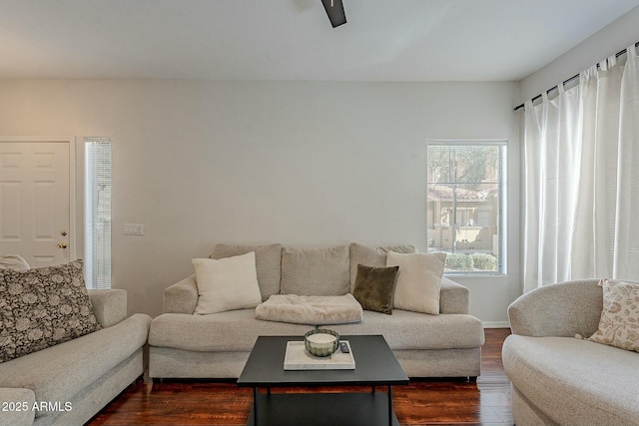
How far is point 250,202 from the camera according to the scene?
368 cm

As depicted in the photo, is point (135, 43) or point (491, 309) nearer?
point (135, 43)

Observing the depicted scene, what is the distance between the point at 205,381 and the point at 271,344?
89cm

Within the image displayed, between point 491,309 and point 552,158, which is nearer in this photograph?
point 552,158

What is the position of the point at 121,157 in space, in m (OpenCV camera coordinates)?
(-2.09, -0.59, 3.67)

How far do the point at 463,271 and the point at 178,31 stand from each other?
355 cm

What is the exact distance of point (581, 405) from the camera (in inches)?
57.4

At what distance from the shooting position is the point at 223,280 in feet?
9.45

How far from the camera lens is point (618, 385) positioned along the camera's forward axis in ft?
4.90

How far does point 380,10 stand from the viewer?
2426mm

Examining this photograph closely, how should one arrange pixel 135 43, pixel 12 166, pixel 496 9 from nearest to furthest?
pixel 496 9 < pixel 135 43 < pixel 12 166

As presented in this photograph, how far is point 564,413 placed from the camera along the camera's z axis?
5.00 ft

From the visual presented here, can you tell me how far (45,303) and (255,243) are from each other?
6.22 feet

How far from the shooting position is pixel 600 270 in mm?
2549

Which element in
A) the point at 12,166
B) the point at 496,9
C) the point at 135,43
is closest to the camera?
the point at 496,9

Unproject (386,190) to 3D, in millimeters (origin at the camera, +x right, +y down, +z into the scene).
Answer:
(721, -246, 3725)

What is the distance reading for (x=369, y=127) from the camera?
372 cm

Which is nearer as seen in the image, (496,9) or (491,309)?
(496,9)

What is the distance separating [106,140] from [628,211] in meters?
4.62

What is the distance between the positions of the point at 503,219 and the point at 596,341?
1979 mm

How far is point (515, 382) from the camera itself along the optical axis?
189 centimetres

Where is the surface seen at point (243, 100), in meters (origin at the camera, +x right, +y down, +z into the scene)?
(-0.81, -1.19, 3.69)

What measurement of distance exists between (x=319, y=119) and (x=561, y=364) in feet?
9.53
